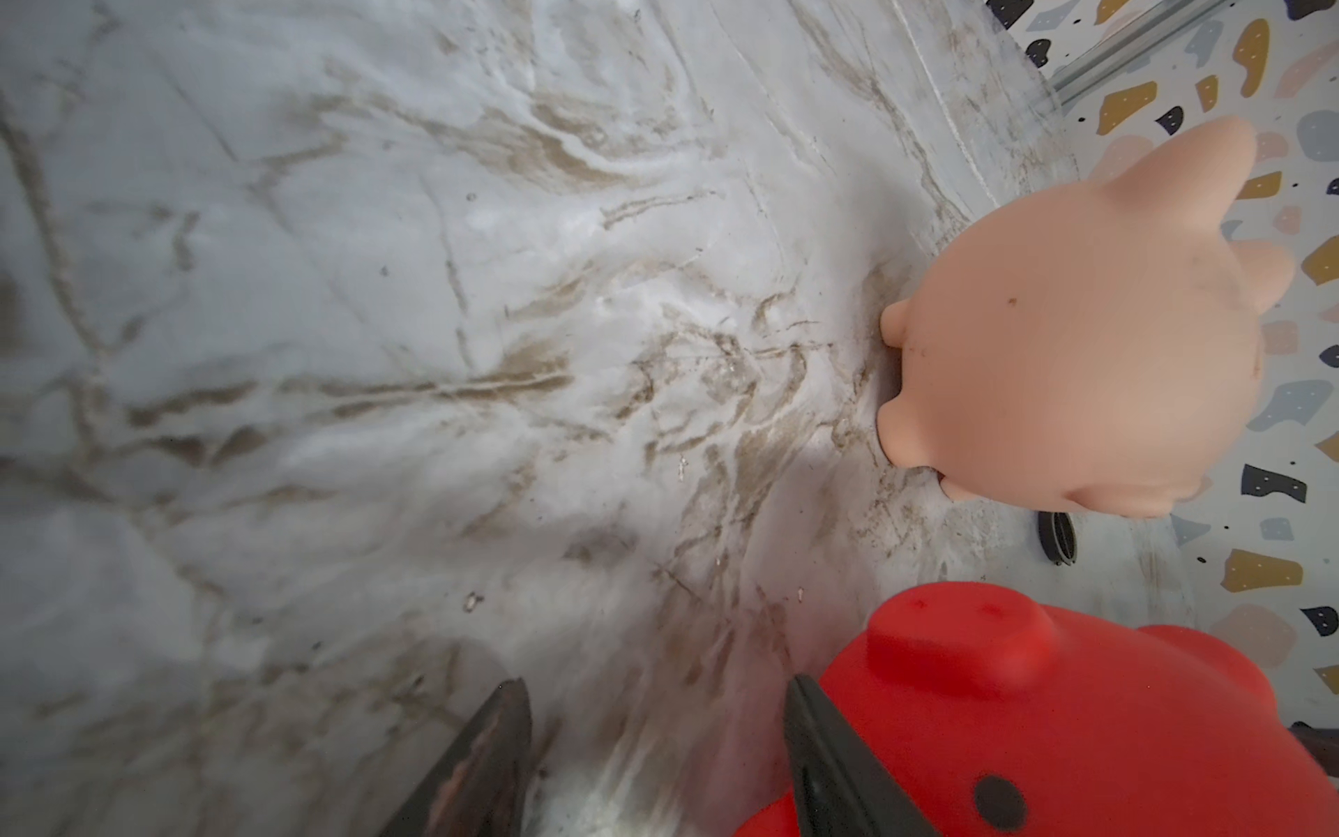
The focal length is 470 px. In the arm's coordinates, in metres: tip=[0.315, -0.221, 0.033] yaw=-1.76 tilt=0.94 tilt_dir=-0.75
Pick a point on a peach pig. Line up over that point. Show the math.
Peach pig: at (1079, 342)
Spot straight below the gripper: (612, 685)
Offset right in the image ≈ 0.118 m
Offset up in the image ≈ 0.087 m
Image right, in the arm's axes = (cos(yaw), sin(yaw)) = (cos(-1.76), sin(-1.76)) = (-0.188, -0.982)
Image up, in the arm's axes = (-sin(yaw), cos(yaw)) = (0.982, -0.188)
Move = offset right × image right + offset up × image up = 0.118 × (-0.188, -0.982) + 0.087 × (0.982, -0.188) = (0.063, -0.132) m
Goal = tip + move = (0.315, -0.221) + (0.063, -0.132) = (0.378, -0.353) m
Length of the move = √(0.063² + (-0.132)²) = 0.146 m
Lined up already (within 0.02 m)? 0.146 ≥ 0.02, so no
